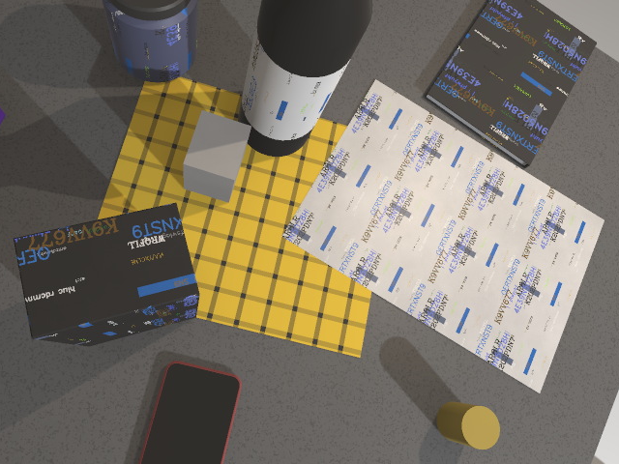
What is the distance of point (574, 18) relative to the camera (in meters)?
1.93

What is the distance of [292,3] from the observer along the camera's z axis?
316 mm

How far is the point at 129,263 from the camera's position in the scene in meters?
0.29

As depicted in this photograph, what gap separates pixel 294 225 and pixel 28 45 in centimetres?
31.7

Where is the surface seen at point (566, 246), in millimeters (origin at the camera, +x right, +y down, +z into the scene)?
(274, 16, 560)

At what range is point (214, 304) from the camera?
46.0cm

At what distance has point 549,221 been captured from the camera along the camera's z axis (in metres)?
0.56

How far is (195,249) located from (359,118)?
224 mm

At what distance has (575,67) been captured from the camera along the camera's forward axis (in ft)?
2.02

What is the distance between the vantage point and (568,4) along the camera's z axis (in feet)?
6.35

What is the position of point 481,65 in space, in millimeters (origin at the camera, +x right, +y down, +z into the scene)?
(193, -189, 585)

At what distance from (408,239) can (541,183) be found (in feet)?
0.57

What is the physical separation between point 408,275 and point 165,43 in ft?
1.04

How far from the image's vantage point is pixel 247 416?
1.457 feet

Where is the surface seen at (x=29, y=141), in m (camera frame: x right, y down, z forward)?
(-0.264, -0.085, 0.458)

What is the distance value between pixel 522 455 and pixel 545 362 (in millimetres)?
93

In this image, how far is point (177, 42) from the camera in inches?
17.51

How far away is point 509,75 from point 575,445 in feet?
1.29
